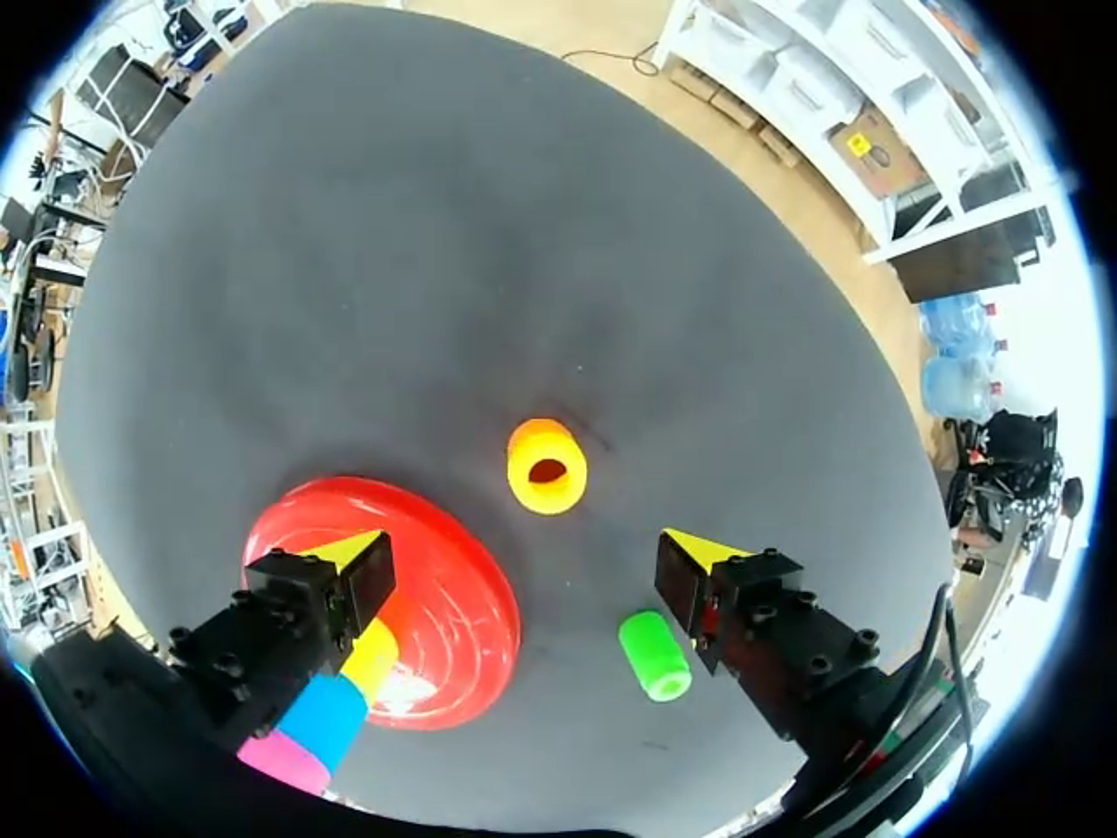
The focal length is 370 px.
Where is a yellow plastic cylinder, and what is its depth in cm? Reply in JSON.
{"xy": [548, 472], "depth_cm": 13.2}
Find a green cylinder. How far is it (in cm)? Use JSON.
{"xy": [653, 653], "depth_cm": 14.8}
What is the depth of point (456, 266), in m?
0.172
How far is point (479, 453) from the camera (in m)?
0.176
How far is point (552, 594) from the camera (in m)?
0.180
